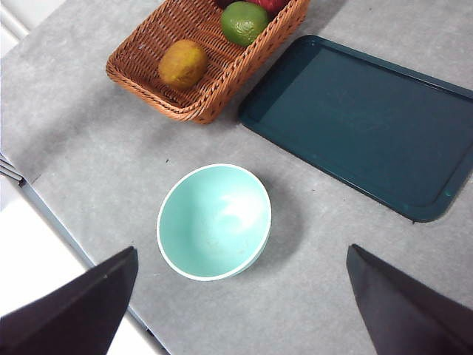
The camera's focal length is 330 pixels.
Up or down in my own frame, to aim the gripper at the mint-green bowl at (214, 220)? Down
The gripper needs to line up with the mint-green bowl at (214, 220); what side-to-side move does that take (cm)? 3.3 centimetres left
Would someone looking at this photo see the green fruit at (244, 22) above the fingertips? Yes
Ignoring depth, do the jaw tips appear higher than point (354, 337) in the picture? Yes
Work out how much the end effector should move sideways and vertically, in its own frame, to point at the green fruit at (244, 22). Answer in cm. 0.2 centimetres right, then 10.2 centimetres up
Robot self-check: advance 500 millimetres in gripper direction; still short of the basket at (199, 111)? No
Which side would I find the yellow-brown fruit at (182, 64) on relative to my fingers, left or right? Left
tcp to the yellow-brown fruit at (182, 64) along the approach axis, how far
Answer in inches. 14.4 inches
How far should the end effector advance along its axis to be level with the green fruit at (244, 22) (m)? 0.378 metres
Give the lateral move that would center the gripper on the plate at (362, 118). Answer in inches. 5.5 inches right
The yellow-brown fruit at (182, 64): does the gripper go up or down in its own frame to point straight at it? Up
